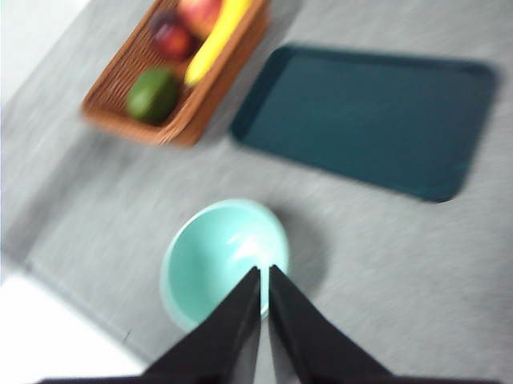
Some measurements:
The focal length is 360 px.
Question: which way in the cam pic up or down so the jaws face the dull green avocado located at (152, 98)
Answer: up

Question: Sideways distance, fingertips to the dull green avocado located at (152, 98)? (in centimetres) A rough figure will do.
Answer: left 14cm

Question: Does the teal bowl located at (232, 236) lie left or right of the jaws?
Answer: left

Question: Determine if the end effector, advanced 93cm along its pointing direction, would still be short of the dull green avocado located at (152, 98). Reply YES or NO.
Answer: NO

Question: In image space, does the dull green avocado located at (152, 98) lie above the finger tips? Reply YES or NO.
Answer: YES

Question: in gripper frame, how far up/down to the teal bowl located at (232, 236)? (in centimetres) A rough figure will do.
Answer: down 11cm

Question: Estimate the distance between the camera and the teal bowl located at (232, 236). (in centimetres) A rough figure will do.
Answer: 38cm

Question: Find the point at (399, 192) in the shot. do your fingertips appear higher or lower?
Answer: lower

